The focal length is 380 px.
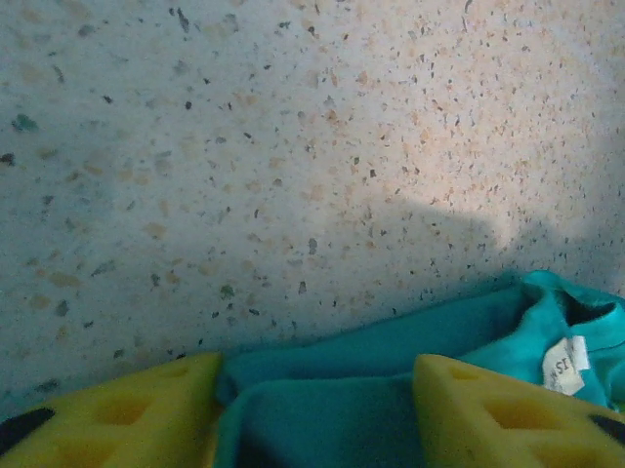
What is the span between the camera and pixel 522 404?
6.9cm

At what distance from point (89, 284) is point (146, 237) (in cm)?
1.4

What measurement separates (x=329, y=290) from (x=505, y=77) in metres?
0.114

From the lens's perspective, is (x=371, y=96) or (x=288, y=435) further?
(x=371, y=96)

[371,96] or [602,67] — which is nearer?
[371,96]

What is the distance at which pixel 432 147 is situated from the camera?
13.0 cm

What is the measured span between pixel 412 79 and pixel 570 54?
11.5 centimetres

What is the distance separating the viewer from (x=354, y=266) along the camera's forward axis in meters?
0.116

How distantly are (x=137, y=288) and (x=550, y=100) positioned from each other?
0.621 feet

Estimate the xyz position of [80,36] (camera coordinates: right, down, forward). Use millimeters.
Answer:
(-42, -36, 69)

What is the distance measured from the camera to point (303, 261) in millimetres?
104

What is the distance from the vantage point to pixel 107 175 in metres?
0.074

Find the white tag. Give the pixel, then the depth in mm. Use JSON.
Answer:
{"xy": [565, 363], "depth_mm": 122}

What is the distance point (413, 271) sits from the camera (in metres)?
0.132

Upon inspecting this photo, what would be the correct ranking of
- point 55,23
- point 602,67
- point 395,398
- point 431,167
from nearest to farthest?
1. point 55,23
2. point 395,398
3. point 431,167
4. point 602,67

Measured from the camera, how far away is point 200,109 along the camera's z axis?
0.273 feet

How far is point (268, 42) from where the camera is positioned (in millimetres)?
90

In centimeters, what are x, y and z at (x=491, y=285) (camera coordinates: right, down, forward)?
(7.8, 2.2, 16.4)
